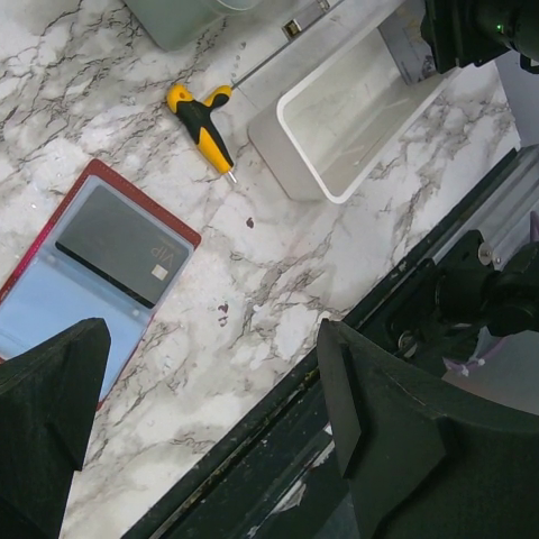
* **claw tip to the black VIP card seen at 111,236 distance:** 8 inches.
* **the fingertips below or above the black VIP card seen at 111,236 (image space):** Below.
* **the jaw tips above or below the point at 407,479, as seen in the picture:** Above.
